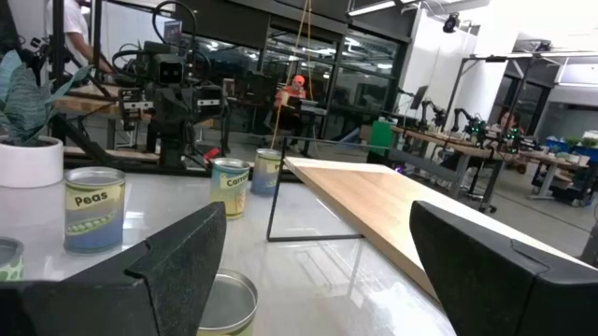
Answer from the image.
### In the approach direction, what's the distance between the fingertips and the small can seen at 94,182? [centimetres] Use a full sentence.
The forward distance from the fingertips along the gripper's pointing direction to the small can seen at 94,182 is 24.4 centimetres.

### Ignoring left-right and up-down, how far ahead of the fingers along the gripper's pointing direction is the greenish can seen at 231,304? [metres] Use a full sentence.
The gripper's remaining advance to be level with the greenish can seen at 231,304 is 0.071 metres.

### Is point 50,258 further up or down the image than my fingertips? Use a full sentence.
Point 50,258 is further down in the image.

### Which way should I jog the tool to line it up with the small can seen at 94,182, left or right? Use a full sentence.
The small can seen at 94,182 is positioned to the gripper's left.

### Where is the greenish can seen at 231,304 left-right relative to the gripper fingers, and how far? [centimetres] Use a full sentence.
The lateral shift required before the jaws line up with the greenish can seen at 231,304 is 5.8 centimetres left.

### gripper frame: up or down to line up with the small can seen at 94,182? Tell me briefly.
Move the gripper down.

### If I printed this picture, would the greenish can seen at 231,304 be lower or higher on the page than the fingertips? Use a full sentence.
The greenish can seen at 231,304 is lower in the picture.

